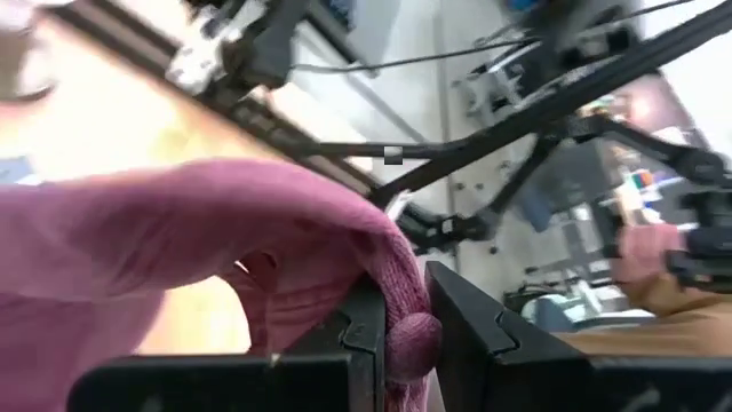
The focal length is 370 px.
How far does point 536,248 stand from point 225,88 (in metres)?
3.756

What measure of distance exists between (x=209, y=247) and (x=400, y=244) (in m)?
0.060

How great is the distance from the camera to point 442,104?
145.31 inches

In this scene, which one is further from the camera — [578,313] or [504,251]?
[504,251]

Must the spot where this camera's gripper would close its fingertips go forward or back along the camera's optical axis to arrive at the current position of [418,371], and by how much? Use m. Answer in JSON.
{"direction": "back", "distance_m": 0.023}

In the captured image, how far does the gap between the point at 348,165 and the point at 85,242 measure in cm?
68.2

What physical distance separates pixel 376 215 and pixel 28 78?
1.707 ft

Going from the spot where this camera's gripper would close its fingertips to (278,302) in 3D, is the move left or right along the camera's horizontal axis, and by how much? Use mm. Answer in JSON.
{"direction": "left", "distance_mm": 41}

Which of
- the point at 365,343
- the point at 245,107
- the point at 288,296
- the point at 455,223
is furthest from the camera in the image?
the point at 455,223

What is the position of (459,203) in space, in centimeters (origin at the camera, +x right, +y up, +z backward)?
(76.3, 5.6, -313.2)

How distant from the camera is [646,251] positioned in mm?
594

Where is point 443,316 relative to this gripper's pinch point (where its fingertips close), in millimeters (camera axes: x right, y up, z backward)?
(6, -5, 27)

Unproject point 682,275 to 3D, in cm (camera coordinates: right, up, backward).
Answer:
(47.7, -10.0, -55.7)

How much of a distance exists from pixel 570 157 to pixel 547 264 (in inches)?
46.25

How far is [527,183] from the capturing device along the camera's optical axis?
0.830 m

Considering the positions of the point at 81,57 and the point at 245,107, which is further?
the point at 245,107

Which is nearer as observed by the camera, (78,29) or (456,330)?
(456,330)

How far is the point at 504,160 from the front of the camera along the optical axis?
173.83 inches

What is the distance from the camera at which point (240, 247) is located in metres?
0.114

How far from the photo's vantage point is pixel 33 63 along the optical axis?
0.420 metres

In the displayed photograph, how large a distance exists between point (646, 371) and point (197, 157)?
1.956 ft

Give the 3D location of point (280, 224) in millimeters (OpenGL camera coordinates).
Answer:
(-25, -4, -105)

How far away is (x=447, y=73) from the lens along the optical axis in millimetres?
4120

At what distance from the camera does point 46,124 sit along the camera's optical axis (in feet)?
1.384

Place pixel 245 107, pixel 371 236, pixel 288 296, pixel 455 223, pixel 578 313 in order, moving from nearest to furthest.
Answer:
pixel 371 236 → pixel 288 296 → pixel 245 107 → pixel 455 223 → pixel 578 313

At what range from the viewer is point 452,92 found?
4.005 metres

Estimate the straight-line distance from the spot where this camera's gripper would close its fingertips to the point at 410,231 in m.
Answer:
0.774
